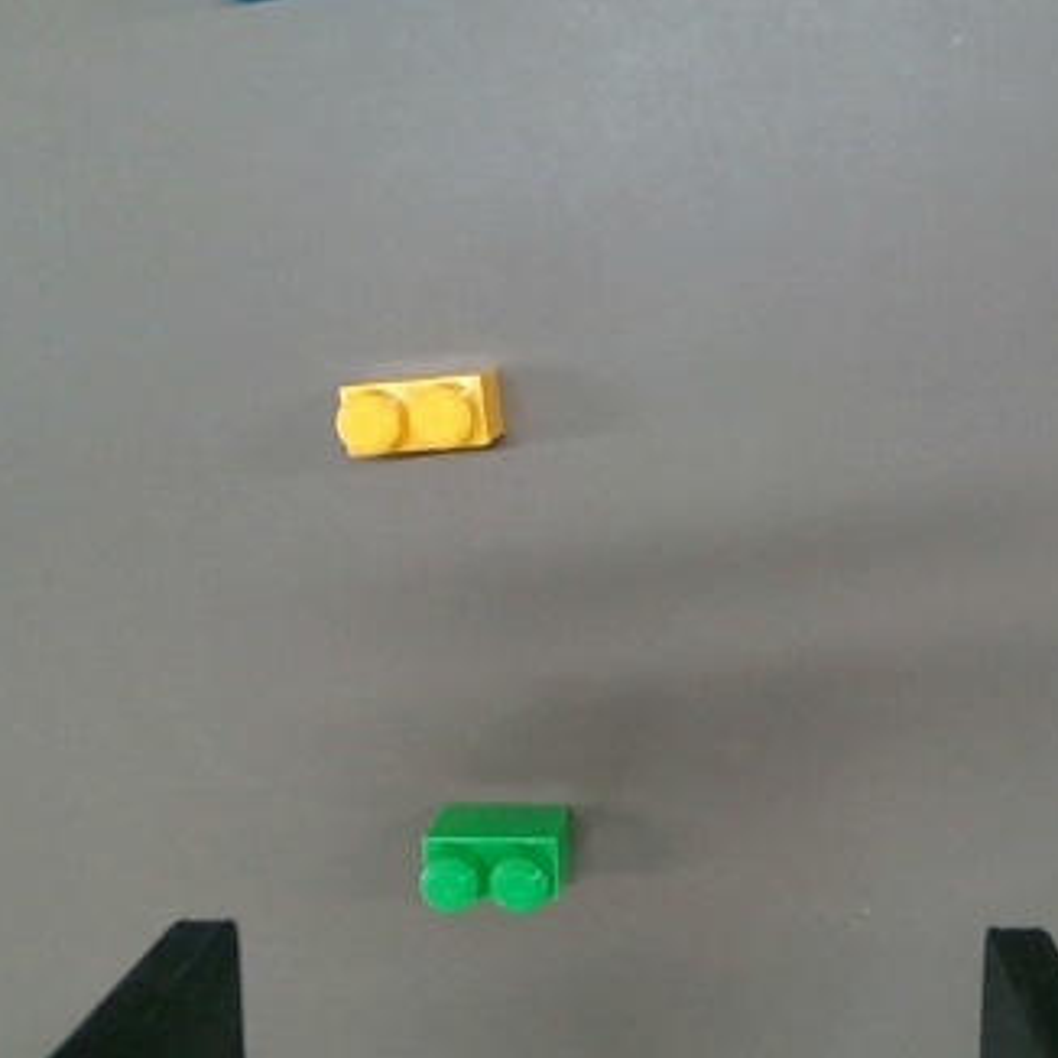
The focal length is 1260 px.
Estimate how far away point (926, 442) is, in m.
0.576
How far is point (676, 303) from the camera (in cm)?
56.8
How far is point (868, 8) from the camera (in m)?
0.543
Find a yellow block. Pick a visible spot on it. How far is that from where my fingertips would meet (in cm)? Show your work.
Where the fingertips would meet: at (619, 953), depth ≈ 16.4 cm
Yellow block: at (446, 413), depth ≈ 53.7 cm
Ahead = object depth − fingertip depth = 53.7 − 16.4 = 37.3 cm
Right of the fingertips ≈ -9.7 cm
Down from the fingertips ≈ -9.0 cm
Distance = √(ahead² + right² + down²) = √(37.3² + (-9.7)² + (-9.0)²) = 39.6 cm
